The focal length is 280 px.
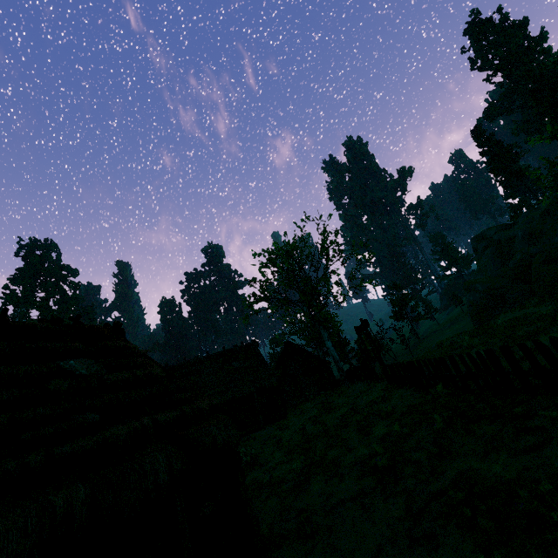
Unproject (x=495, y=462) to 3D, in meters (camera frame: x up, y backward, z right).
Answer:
(-3.69, -5.61, 4.35)

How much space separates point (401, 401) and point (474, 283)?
1095 inches

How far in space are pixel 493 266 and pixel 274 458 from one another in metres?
40.7

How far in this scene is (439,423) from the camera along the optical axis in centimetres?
773

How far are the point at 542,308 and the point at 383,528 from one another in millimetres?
23314

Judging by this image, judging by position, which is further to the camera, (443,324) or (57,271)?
(57,271)

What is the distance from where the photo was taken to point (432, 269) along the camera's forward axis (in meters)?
77.1

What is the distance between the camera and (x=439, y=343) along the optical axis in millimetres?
33250

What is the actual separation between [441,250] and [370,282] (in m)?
44.4

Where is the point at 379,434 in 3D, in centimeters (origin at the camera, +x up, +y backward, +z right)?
(-594, -1066, 385)

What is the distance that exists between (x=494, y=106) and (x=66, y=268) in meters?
103

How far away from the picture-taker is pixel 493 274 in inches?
1350

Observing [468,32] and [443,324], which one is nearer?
[443,324]

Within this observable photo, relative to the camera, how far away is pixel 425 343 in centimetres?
4328

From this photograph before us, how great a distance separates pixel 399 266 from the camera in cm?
7938

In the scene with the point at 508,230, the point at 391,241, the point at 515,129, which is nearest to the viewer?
the point at 508,230

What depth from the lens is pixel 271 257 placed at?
27.0 m

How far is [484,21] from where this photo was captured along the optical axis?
5394 centimetres

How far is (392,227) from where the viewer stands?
79.7m

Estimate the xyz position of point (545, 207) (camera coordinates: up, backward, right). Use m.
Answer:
(9.27, -35.97, 34.34)

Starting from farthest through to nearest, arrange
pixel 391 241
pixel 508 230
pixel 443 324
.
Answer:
pixel 391 241 > pixel 443 324 > pixel 508 230

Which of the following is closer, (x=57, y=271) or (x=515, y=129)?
(x=515, y=129)

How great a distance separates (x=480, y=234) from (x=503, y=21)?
42.2 metres
